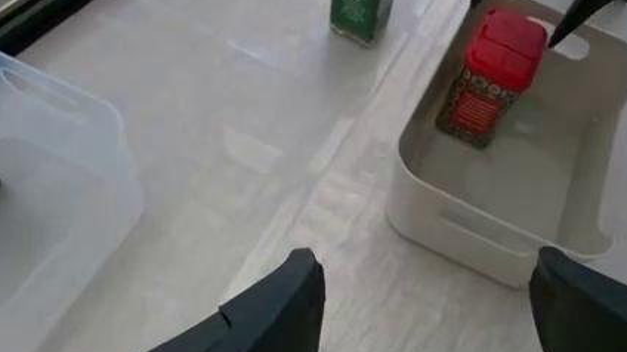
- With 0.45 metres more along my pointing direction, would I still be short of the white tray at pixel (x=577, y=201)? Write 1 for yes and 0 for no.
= 0
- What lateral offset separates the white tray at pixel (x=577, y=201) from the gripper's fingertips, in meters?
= right by 0.140
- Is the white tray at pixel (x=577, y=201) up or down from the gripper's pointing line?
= down
